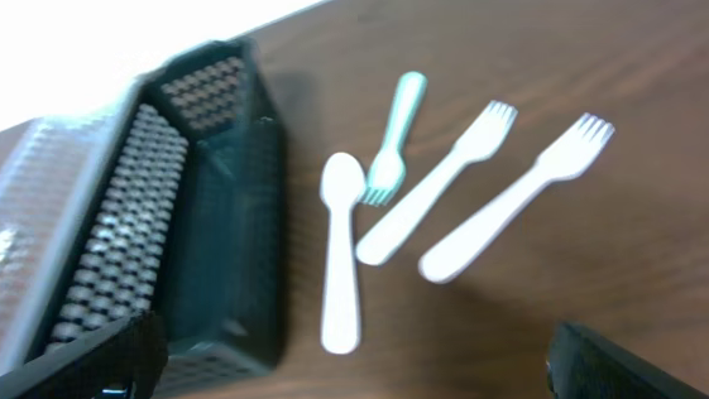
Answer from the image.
1. The spot at (406, 107) to the spot at (314, 253), how far? (in millimetres)
158 mm.
2. Range to the spot at (406, 107)? (in millimetres)
370 mm.
3. Estimate how far from the lens the spot at (490, 105) is. (in millimetres)
339 mm.
4. What's the range from the camera to the spot at (494, 65)? (in millimetres)
367 mm.
5. How far is the spot at (314, 253) from where the picture was taken? (in millimetres)
307 mm.
6. How far from the camera would you say the spot at (225, 325) is? (in millimetres)
195 mm.
7. which one closer to camera, the spot at (618, 92) or the spot at (96, 356)?
The spot at (96, 356).
